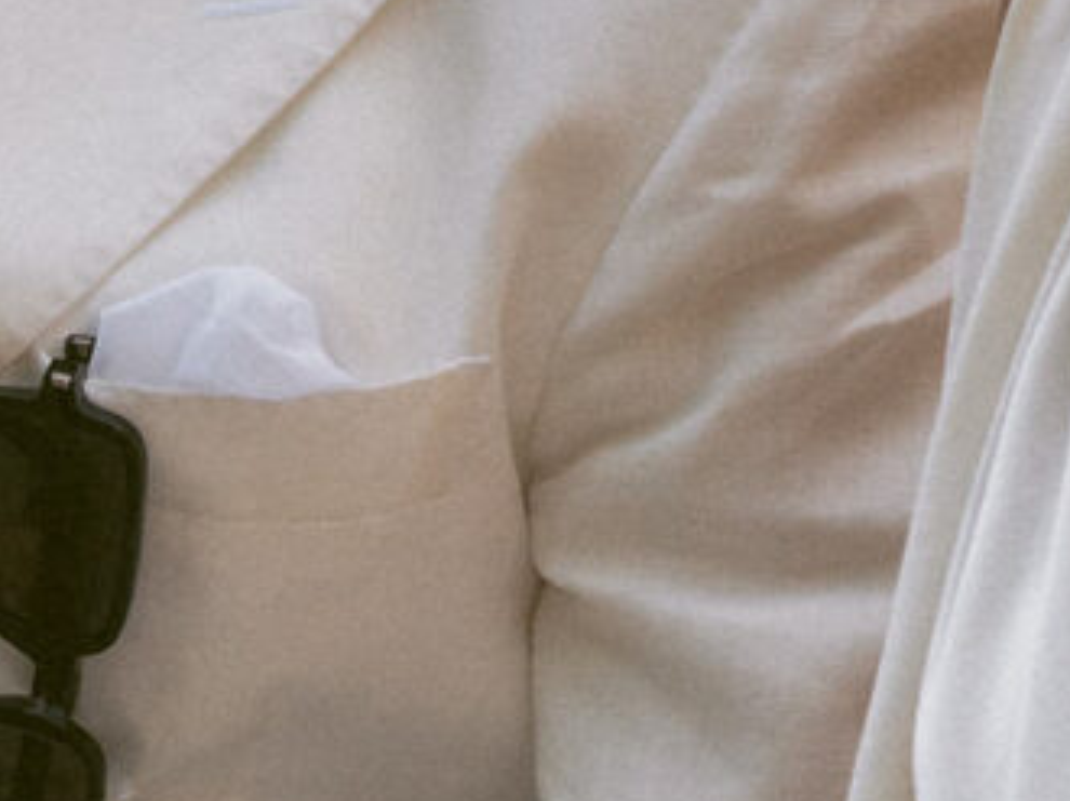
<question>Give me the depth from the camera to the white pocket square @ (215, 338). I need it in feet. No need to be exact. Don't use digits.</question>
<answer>five feet</answer>
